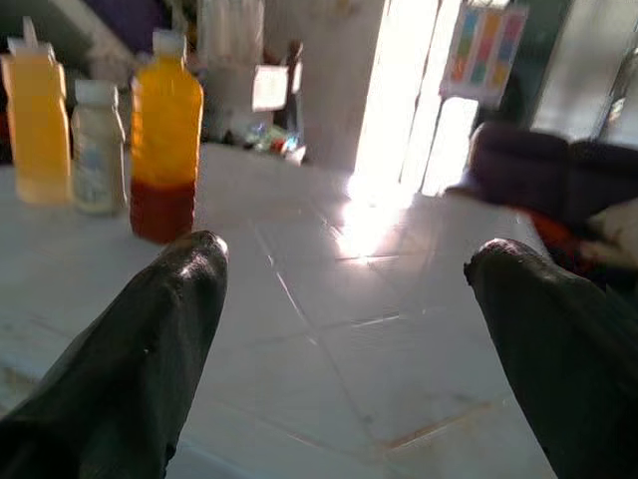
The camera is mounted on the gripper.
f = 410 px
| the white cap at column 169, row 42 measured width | 2.8 cm |
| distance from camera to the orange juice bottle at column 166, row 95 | 36.6 cm |
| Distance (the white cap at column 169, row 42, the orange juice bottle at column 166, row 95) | 4.5 cm |
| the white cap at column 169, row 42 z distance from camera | 35.7 cm |
